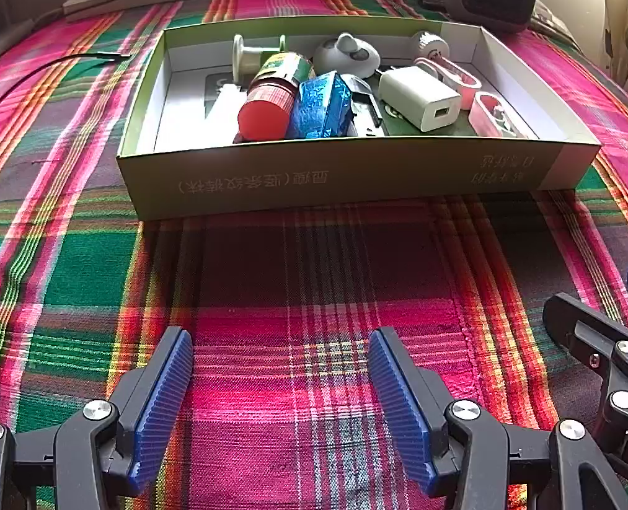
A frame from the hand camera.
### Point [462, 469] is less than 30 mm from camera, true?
nope

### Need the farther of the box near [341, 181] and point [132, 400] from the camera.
box near [341, 181]

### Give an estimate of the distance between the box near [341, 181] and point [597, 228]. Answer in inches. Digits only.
6.0

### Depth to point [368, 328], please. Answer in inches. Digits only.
5.2

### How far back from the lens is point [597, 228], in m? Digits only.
0.172

